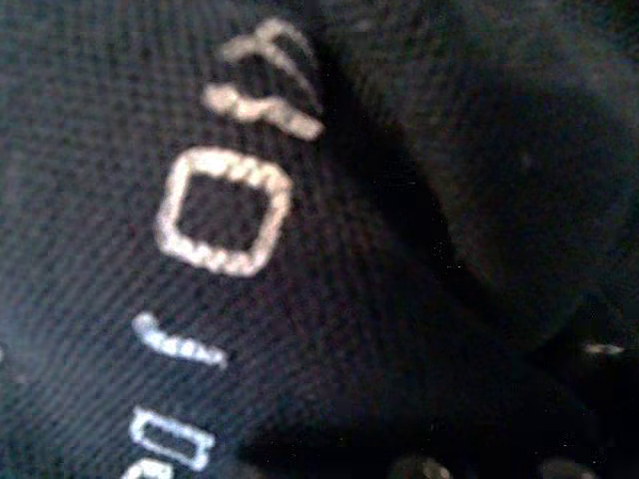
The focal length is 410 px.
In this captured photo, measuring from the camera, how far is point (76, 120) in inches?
2.35

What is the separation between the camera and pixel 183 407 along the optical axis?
0.200 feet

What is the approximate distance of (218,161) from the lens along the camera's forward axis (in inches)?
2.24

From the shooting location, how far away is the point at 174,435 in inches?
2.46

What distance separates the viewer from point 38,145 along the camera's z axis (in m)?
0.06

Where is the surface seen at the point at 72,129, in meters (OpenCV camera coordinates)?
(-0.037, -0.016, 0.060)

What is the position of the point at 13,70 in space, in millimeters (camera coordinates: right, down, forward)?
(-40, -22, 52)

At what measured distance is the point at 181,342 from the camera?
0.195 feet

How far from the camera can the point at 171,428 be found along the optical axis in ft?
0.20

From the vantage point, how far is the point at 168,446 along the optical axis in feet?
0.21

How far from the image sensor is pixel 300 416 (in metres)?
0.06
